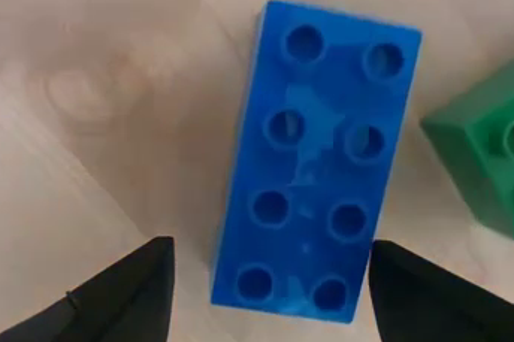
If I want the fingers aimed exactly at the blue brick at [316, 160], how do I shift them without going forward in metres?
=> right: 0.007 m, up: 0.025 m
